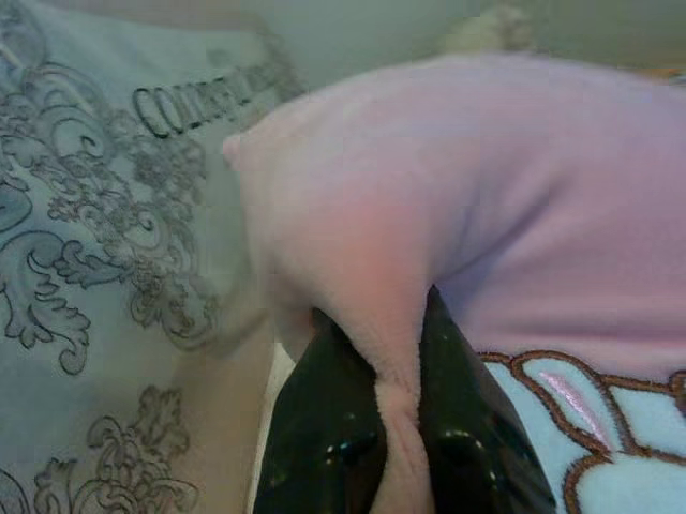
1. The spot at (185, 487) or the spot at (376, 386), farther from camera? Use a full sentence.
Of the spot at (185, 487) and the spot at (376, 386), the more distant from the viewpoint is the spot at (185, 487).
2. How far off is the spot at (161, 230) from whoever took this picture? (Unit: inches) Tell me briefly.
The depth of the spot at (161, 230) is 14.4 in.
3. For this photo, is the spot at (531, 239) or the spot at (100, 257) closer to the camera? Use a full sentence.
Looking at the spot at (531, 239) and the spot at (100, 257), the camera sits closer to the spot at (531, 239).
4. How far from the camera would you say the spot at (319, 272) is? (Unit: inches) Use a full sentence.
The camera is separated from the spot at (319, 272) by 2.8 in.
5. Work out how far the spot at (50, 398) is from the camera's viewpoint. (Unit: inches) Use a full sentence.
The picture puts the spot at (50, 398) at a depth of 9.0 in.
